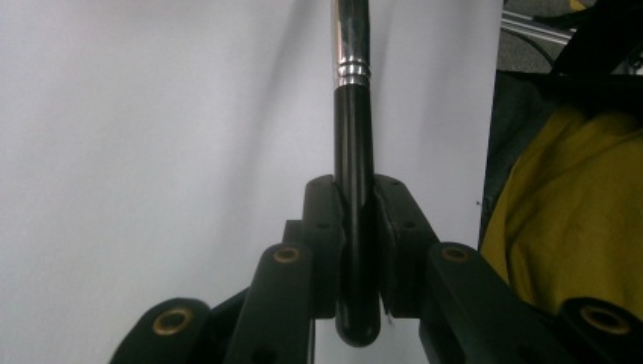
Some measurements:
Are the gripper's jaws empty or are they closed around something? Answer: They are closed around a slim handle.
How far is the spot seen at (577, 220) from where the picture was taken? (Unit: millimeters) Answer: 216
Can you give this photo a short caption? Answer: Robot gripper holding a black-handled tool
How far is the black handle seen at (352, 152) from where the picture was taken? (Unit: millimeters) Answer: 91
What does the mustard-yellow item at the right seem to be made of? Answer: It seems to be made of soft fabric.
